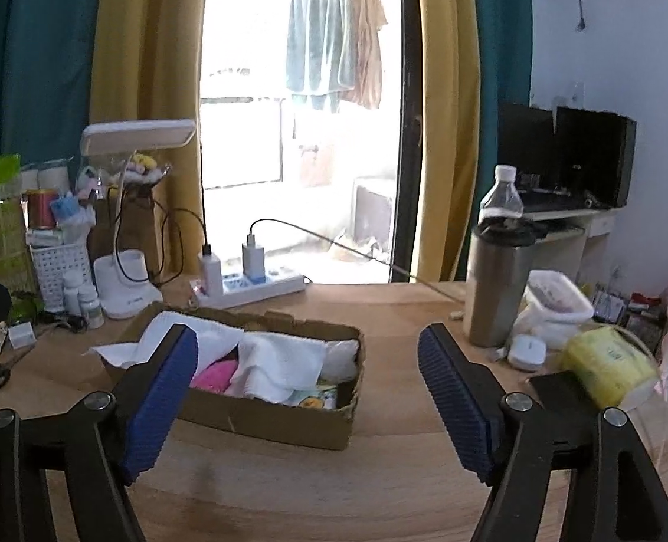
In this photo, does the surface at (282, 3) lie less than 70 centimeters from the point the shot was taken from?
No.
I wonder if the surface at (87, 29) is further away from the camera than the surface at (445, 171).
No.
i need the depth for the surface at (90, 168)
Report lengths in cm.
54.1
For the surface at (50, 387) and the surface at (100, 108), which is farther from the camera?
surface at (100, 108)
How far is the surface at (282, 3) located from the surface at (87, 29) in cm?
141.3
